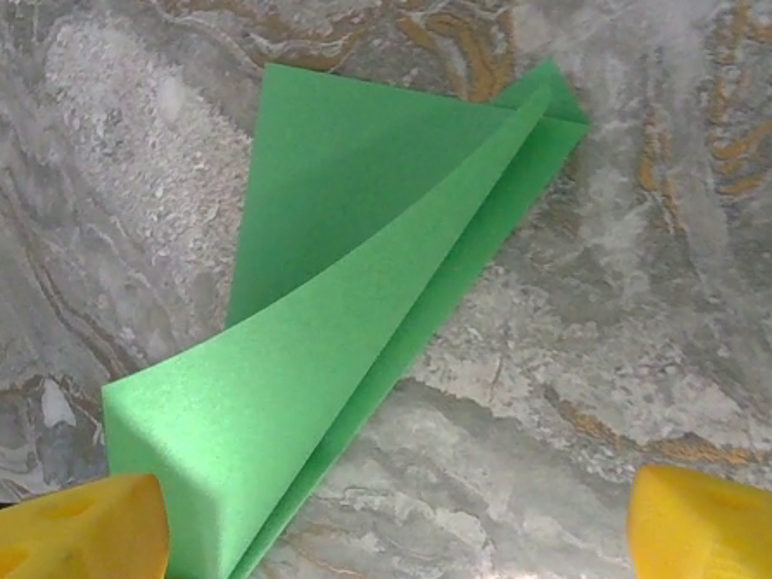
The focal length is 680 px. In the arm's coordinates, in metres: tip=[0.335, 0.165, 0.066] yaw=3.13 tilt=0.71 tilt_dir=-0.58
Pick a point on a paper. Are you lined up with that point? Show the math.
Paper: at (356, 282)
Spot straight below the gripper: (545, 407)
Error right in the image ≈ -0.029 m
Error up in the image ≈ 0.026 m
Image right, in the arm's axes = (cos(yaw), sin(yaw)) = (cos(3.13), sin(3.13)) = (-1.000, 0.012)
Image up, in the arm's axes = (-sin(yaw), cos(yaw)) = (-0.012, -1.000)
Move = error right · image right + error up · image up = -0.029 · (-1.000, 0.012) + 0.026 · (-0.012, -1.000) = (0.029, -0.026) m
Target = tip + move = (0.335, 0.165) + (0.029, -0.026) = (0.364, 0.139) m
Distance to move = √(0.029² + (-0.026)²) = 0.039 m
Lined up (within 0.02 m)? 0.039 ≥ 0.02, so no
